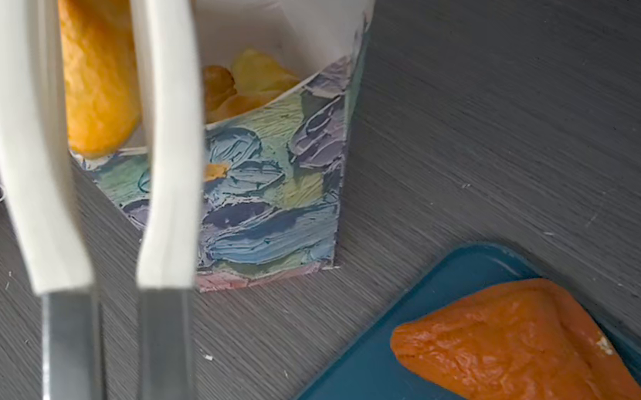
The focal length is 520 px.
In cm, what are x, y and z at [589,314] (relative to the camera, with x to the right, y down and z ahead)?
(16.6, 7.3, 42.9)

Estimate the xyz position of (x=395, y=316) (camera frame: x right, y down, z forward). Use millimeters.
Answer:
(50, 83, 432)

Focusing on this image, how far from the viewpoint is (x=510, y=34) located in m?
0.523

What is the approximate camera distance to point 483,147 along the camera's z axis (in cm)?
48.7

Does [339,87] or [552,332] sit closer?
[339,87]

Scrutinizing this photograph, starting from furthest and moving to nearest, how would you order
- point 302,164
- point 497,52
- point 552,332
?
point 497,52 → point 552,332 → point 302,164

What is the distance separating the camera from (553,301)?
1.339 ft

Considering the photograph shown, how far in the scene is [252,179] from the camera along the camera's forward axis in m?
0.248

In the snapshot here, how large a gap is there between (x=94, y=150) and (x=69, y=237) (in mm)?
66

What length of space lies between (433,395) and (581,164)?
20.1 cm

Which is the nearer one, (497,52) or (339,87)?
(339,87)

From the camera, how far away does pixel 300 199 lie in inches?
11.21

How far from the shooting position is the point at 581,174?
48.1 centimetres

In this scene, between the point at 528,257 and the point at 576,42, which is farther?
the point at 576,42

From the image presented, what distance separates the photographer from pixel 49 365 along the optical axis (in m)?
0.058

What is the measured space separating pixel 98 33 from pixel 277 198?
171mm

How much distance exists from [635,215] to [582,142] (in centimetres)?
6.0

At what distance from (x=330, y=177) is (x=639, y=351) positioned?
258 millimetres

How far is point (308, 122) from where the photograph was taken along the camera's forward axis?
21.7cm

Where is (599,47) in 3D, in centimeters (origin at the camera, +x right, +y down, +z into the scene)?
(20.4, -11.2, 52.0)

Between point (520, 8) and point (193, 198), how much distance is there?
516mm

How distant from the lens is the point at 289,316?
0.432 metres

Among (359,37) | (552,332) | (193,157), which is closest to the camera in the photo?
(193,157)
